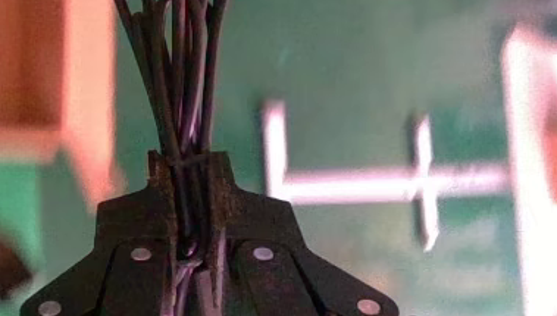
Prompt: Distance from camera to the spot at pixel column 81, row 174 minus distance to the spot at pixel column 149, row 212: what is it?
Response: ~36.0 cm

Prompt: Distance from camera to the spot at pixel column 15, row 50 minus distance to the spot at pixel column 249, row 262: what is it?
Response: ~33.5 cm

Prompt: Distance from camera to the spot at pixel column 22, row 56 minus distance to the spot at pixel column 281, row 222: what is it?
Response: ~32.5 cm

Prompt: What's the length of the vector from the spot at pixel column 15, row 50 to the spot at pixel column 81, row 174?
Response: ~10.8 cm

Prompt: From this vantage point, how far off is the spot at pixel column 27, row 118?
Response: ~44.9 cm

